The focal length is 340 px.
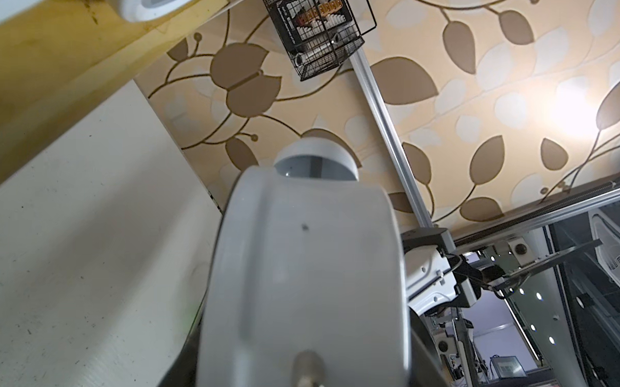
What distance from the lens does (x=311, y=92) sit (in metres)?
0.71

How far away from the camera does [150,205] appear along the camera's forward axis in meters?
0.58

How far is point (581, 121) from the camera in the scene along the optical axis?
698mm

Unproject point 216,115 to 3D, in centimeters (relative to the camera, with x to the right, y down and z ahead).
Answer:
(-20.8, -16.5, 74.7)

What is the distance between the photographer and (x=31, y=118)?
82 millimetres

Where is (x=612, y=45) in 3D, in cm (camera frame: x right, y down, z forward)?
(56.9, -26.3, 62.8)

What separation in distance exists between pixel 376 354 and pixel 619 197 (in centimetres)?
94.1

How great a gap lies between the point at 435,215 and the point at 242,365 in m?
0.82

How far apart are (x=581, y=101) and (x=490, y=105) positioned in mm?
176

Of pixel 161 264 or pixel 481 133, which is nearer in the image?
pixel 161 264

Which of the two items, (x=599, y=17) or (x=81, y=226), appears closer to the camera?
(x=81, y=226)

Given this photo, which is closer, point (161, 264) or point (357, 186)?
point (357, 186)

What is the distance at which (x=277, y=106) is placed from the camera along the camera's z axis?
28.65 inches

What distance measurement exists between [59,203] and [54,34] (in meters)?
0.42

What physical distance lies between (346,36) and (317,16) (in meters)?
0.07

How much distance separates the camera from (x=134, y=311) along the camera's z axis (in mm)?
494

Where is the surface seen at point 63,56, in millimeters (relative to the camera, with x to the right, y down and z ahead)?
(-72, -38, 95)

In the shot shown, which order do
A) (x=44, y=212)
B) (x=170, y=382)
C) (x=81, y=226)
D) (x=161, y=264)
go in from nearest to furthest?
(x=170, y=382)
(x=44, y=212)
(x=81, y=226)
(x=161, y=264)

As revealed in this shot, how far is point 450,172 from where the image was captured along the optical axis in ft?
2.53

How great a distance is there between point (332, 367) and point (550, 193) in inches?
34.95

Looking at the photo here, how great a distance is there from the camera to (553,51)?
635mm

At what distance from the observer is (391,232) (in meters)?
0.09

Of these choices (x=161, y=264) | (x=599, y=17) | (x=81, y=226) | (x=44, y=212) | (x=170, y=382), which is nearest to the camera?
(x=170, y=382)
